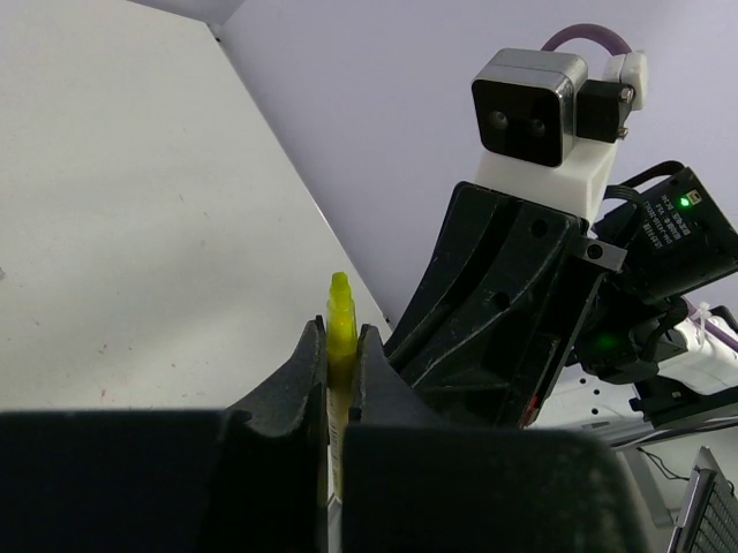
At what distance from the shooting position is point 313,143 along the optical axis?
0.843m

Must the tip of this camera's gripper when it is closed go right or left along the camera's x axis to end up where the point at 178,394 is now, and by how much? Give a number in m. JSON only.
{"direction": "left", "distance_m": 0.178}

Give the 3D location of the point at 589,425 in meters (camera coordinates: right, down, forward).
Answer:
(0.251, 0.165, 0.506)

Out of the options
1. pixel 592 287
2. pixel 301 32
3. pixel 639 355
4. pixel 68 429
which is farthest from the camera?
pixel 301 32

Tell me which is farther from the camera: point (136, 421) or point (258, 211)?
point (258, 211)

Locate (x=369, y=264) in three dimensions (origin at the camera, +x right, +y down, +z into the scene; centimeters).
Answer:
(0.4, -2.9, 88.5)

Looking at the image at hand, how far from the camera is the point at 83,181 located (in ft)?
1.473

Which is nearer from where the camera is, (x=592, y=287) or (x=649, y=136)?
(x=592, y=287)

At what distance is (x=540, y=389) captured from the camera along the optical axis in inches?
7.93

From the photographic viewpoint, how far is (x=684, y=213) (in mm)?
220

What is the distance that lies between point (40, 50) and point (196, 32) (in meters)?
0.317

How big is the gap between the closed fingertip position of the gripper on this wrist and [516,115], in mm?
119

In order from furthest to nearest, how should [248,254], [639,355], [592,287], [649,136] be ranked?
[649,136], [248,254], [639,355], [592,287]

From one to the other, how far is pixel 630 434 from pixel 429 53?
2.278ft

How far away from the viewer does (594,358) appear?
11.59 inches

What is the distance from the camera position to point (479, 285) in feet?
0.599

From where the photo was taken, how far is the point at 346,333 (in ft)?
0.409

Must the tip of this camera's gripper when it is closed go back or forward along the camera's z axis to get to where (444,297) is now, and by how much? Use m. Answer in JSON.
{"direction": "forward", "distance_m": 0.037}

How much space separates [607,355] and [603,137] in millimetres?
159

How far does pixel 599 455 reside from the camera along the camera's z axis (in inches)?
1.24

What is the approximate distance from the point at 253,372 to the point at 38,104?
0.353 metres

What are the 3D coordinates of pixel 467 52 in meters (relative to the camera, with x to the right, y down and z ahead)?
(0.158, -0.358, 0.707)

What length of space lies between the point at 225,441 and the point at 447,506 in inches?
0.79

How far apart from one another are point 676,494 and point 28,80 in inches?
43.32

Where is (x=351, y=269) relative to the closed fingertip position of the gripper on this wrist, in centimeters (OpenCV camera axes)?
(-2.4, -3.7, 67.6)

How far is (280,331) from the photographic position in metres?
0.597

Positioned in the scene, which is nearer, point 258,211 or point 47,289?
point 47,289
